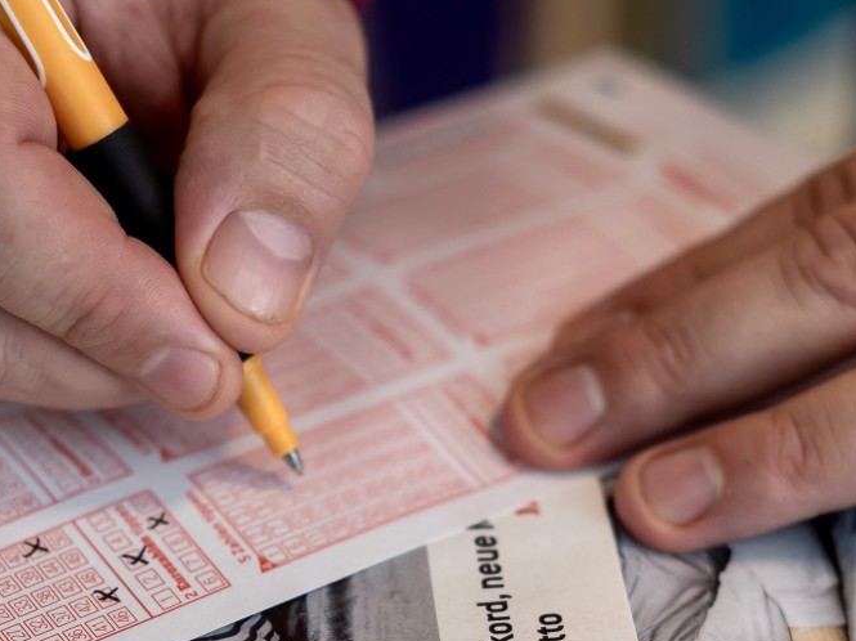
Operator: Work out how far the white paper slip at column 88, row 521 is from the camera's viewpoint.
Robot: 9.0 inches
